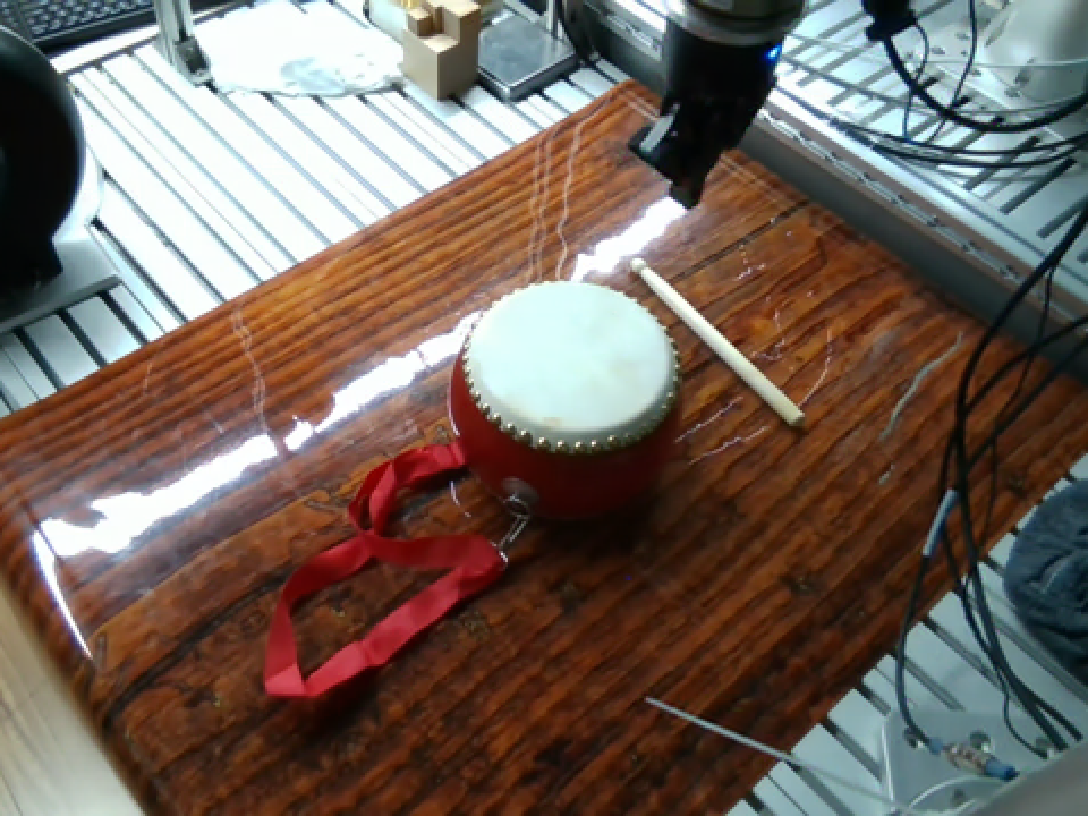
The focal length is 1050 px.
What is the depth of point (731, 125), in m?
0.715
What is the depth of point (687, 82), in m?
0.658
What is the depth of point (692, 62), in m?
0.645
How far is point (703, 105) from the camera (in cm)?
68.2
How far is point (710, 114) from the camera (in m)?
0.685
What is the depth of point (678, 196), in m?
0.766
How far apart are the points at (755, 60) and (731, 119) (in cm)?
7.4
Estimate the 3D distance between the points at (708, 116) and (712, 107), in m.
0.006
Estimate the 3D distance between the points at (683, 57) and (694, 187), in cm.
12.6
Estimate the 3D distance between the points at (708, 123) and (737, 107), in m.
0.026
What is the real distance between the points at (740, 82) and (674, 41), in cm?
4.8
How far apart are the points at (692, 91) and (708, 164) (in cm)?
9.3
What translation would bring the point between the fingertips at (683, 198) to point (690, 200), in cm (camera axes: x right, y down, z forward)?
0.2, 0.5, -1.5
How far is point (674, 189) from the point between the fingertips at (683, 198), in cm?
2.2
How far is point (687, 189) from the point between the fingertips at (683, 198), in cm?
2.3
